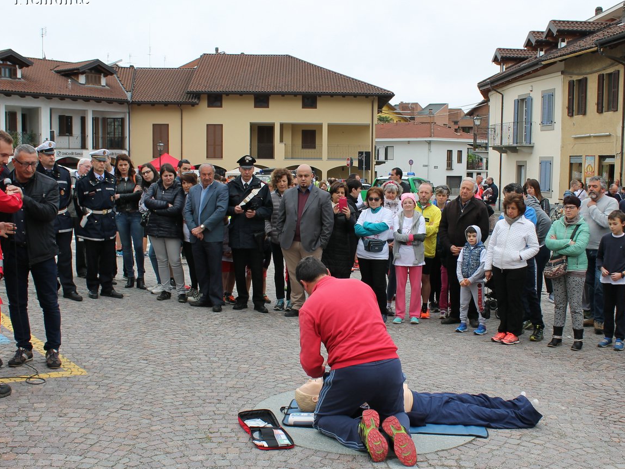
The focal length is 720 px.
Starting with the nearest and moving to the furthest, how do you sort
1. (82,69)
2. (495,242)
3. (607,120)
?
(495,242), (607,120), (82,69)

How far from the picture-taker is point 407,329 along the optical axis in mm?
9567

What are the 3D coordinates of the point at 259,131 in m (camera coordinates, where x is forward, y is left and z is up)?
(57.26, 4.15, 8.14)

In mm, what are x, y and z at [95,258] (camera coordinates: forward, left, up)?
(10972, 3267, -360)

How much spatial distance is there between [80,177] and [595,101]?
24.1m

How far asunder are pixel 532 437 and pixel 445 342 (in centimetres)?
334

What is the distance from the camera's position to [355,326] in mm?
5186

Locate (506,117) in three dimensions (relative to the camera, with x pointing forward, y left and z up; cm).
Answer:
(3981, -1082, 650)

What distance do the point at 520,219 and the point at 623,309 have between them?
1.64 meters

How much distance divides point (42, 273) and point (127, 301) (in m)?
3.71

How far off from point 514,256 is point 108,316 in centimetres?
530

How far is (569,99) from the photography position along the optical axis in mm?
31676

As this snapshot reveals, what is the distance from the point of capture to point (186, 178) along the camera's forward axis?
11166 millimetres

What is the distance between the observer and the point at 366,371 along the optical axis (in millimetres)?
5097

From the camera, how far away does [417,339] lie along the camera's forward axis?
8.89m

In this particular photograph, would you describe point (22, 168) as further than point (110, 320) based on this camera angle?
No

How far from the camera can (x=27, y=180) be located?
23.5 ft

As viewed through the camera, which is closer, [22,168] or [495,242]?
[22,168]

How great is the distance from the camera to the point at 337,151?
57158 millimetres

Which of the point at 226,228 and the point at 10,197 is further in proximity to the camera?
the point at 226,228

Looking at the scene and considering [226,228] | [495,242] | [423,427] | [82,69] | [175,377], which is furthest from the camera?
[82,69]

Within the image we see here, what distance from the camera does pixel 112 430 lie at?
214 inches

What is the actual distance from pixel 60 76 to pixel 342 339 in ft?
172
